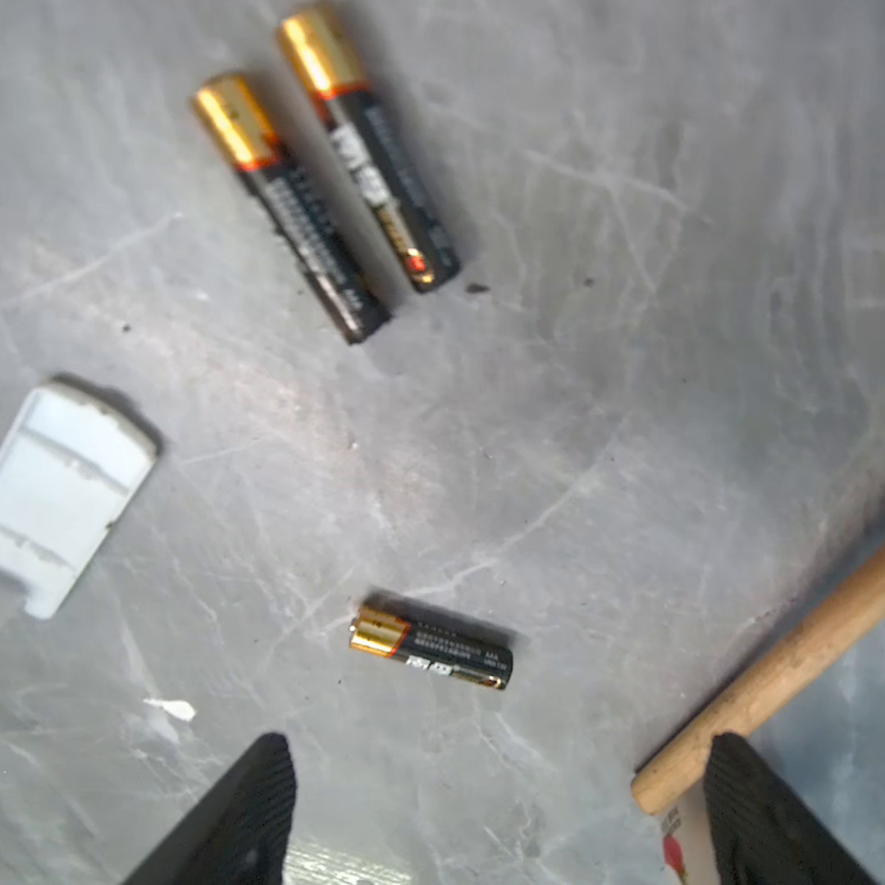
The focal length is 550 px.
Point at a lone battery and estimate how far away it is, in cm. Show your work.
Location: (430, 648)
Opposite edges: (352, 623), (511, 671)
Size in the image = sqrt((511 - 352)^2 + (671 - 623)^2) = 166 px
Actual size ≈ 4.4 cm
Distance from the camera = focal length * actual size / size in the image = 550 * 4.4 / 166 = 14.6 cm
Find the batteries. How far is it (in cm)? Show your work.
Location: (370, 149)
Opposite edges: (341, 163), (401, 133)
Size in the image = sqrt((401 - 341)^2 + (163 - 133)^2) = 67 px
Actual size ≈ 1.1 cm
Distance from the camera = focal length * actual size / size in the image = 550 * 1.1 / 67 = 9.0 cm
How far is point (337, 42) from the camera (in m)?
0.085
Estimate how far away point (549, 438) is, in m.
0.127
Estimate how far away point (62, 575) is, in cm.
13.1
